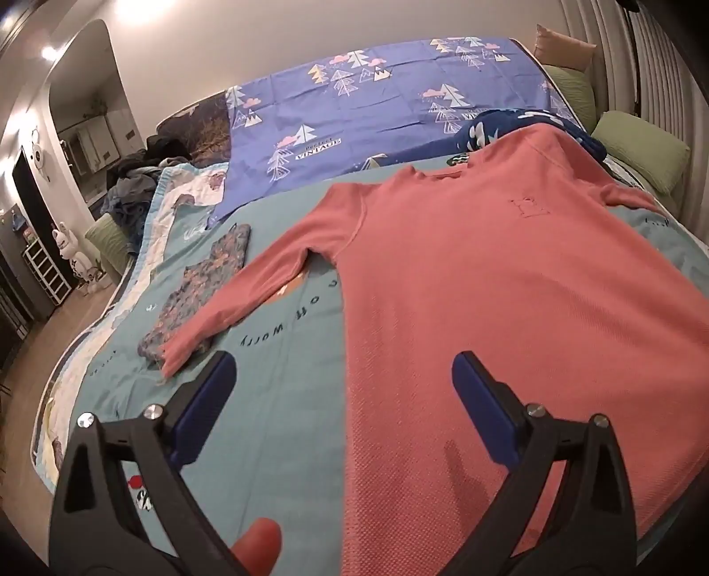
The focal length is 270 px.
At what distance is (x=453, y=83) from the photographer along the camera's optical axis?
2.672 feet

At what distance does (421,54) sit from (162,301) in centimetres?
136.3

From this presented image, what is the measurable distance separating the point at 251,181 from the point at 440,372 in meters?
0.918

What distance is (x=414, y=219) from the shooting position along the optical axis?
320mm

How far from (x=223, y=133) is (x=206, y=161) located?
15.5 cm

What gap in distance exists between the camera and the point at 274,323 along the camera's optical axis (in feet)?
0.926

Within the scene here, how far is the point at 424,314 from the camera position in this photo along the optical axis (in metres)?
0.211

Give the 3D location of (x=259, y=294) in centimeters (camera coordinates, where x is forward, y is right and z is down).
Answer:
(34.5, -10.8, 1.9)

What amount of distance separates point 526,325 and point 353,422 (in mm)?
143

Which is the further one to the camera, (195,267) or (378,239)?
(195,267)

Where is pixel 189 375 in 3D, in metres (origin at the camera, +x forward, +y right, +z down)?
(0.336, -0.222, 0.139)

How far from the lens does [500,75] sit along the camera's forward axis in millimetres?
774

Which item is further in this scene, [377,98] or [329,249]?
[377,98]

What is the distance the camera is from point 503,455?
0.060 m

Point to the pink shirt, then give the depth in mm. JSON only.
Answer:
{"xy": [488, 287], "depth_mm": 209}

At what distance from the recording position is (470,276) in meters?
0.226

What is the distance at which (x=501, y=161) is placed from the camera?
0.356 metres

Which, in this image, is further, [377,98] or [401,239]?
[377,98]
